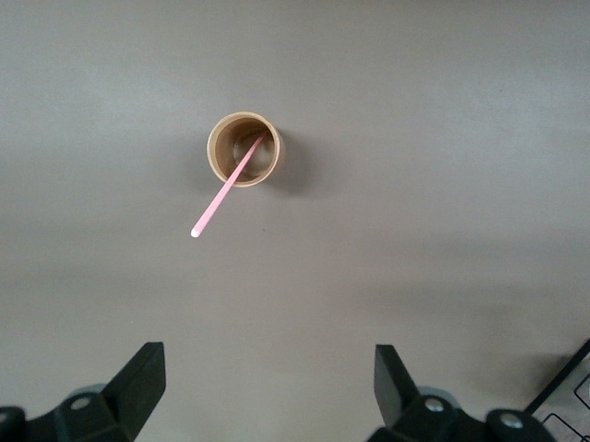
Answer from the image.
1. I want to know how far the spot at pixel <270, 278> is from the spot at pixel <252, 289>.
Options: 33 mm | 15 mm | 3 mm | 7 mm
33 mm
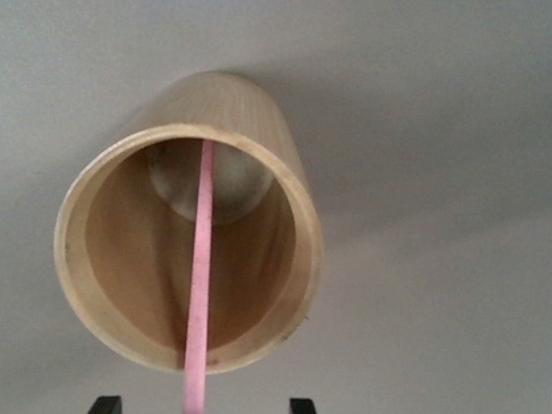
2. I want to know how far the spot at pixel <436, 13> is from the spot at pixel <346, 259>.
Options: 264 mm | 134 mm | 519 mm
134 mm
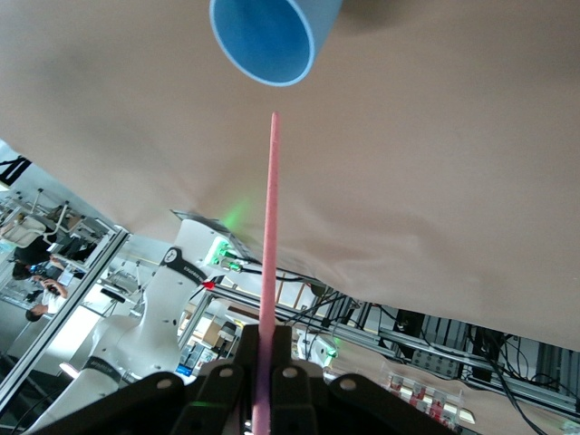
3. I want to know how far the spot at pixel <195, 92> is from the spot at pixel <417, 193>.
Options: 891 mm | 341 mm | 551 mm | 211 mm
341 mm
